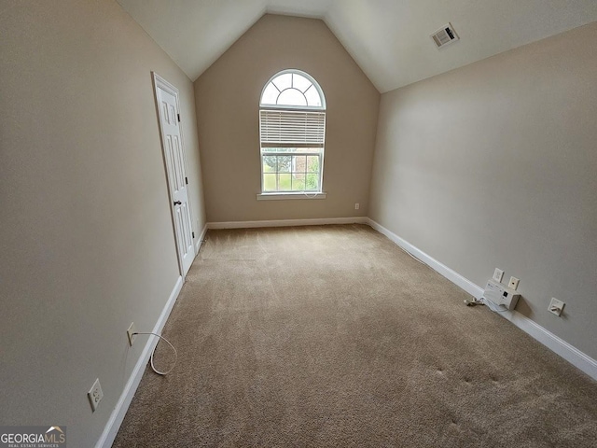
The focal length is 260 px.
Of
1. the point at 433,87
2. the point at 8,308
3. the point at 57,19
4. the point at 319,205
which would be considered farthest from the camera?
the point at 319,205

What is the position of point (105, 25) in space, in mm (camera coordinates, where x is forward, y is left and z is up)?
(1403, 1052, 1082)

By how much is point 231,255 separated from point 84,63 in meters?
2.46

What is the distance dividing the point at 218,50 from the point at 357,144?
243cm

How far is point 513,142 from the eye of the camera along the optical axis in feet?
6.93

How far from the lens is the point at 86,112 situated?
121 cm

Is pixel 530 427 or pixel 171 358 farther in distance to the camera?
pixel 171 358

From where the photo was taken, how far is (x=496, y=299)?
7.43 ft

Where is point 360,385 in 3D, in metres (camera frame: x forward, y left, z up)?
(1.59, -0.38, -1.00)

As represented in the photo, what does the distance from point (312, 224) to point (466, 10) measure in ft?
10.7

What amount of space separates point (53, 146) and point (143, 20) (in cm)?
139

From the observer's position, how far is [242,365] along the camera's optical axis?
173 cm

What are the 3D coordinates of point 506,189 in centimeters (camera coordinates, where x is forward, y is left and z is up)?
(219, -178, 30)

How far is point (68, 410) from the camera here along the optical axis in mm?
1009

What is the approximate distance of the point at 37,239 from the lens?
0.90 meters

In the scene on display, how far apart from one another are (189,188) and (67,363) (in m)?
2.45

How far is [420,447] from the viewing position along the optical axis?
1.27 metres

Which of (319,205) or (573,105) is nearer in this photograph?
(573,105)

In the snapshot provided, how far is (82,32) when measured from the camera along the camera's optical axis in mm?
1208

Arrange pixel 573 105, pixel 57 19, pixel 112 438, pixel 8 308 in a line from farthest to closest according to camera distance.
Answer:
pixel 573 105
pixel 112 438
pixel 57 19
pixel 8 308

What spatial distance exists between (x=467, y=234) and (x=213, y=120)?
3.60 metres

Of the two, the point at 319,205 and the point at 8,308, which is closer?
the point at 8,308

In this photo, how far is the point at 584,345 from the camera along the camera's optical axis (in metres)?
1.72
